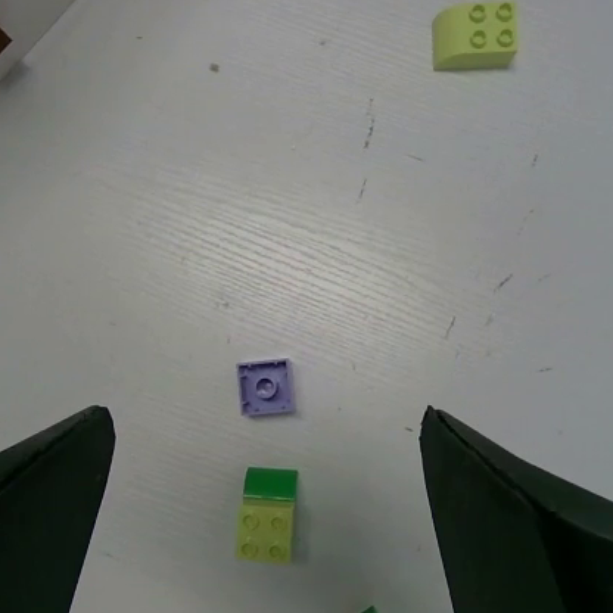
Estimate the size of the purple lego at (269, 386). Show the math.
True size ≈ 3.3 cm
Endpoints: (238, 390), (290, 385)
Size in pixels = √((290 − 238)² + (390 − 385)²) = 52 px
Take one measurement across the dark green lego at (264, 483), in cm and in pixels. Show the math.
True size ≈ 3.1 cm
Endpoints: (245, 482), (295, 485)
Size in pixels = √((295 − 245)² + (485 − 482)²) = 50 px
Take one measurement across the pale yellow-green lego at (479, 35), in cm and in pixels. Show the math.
True size ≈ 4.9 cm
Endpoints: (433, 38), (516, 33)
Size in pixels = √((516 − 433)² + (38 − 33)²) = 83 px
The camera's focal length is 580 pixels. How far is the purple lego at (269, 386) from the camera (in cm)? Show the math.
Depth = focal length × true size / size in pixels = 580 × 3.3 / 52 = 36.8 cm
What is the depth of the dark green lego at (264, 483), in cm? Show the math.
Depth = focal length × true size / size in pixels = 580 × 3.1 / 50 = 36.0 cm
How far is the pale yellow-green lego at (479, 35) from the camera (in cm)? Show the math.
Depth = focal length × true size / size in pixels = 580 × 4.9 / 83 = 34.2 cm
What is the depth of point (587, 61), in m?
0.363
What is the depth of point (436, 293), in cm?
36.5
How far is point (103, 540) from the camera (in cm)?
37.4
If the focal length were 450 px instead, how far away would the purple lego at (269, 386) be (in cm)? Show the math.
Depth = focal length × true size / size in pixels = 450 × 3.3 / 52 = 28.6 cm
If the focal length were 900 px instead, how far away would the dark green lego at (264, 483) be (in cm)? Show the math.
Depth = focal length × true size / size in pixels = 900 × 3.1 / 50 = 55.8 cm
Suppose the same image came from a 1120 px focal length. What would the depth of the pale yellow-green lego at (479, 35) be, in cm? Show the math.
Depth = focal length × true size / size in pixels = 1120 × 4.9 / 83 = 66.1 cm
